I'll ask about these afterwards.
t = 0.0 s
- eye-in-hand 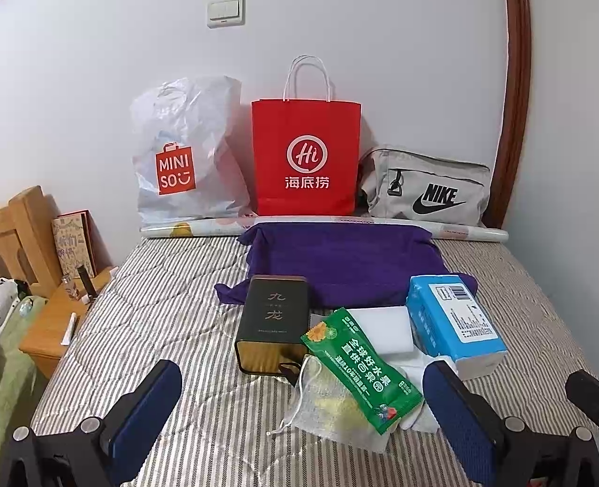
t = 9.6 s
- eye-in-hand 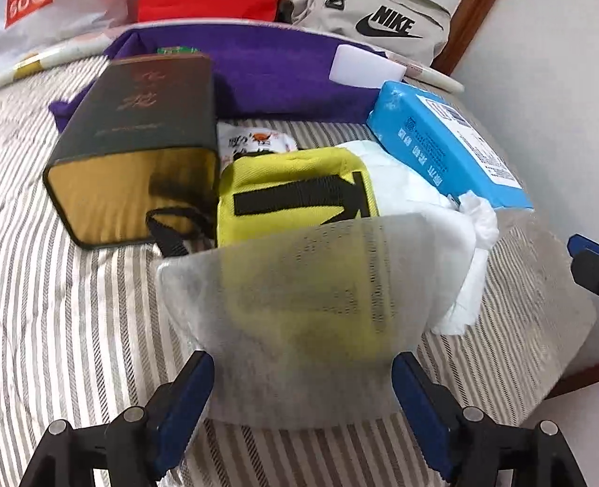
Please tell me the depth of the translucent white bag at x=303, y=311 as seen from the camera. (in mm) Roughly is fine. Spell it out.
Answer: One hundred four millimetres.
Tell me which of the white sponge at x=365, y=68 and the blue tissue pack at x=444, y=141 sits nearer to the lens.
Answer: The blue tissue pack.
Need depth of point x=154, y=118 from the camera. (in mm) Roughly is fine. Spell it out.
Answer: One hundred six millimetres.
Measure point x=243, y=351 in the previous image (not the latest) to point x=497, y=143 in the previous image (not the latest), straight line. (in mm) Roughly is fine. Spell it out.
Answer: Nine hundred three millimetres.
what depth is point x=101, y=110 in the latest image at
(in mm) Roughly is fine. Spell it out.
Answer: One hundred four millimetres.
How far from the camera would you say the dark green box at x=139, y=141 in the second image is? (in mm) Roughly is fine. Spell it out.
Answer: Ninety-six millimetres.
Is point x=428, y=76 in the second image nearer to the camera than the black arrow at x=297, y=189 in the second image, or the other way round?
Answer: The black arrow at x=297, y=189 in the second image.
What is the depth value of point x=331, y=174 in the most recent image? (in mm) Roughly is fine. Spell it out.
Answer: One hundred thirty-three millimetres.
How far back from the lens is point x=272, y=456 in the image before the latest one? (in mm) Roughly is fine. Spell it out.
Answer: Two hundred thirty millimetres.
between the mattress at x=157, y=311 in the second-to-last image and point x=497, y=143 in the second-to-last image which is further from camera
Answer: Point x=497, y=143 in the second-to-last image.
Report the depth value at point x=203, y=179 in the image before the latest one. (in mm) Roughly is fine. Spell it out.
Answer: Five hundred fifty-five millimetres.
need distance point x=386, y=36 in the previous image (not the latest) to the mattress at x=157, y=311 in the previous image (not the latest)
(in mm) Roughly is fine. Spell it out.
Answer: Seven hundred eighty-three millimetres.
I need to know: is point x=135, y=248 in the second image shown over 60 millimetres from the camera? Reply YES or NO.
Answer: YES.
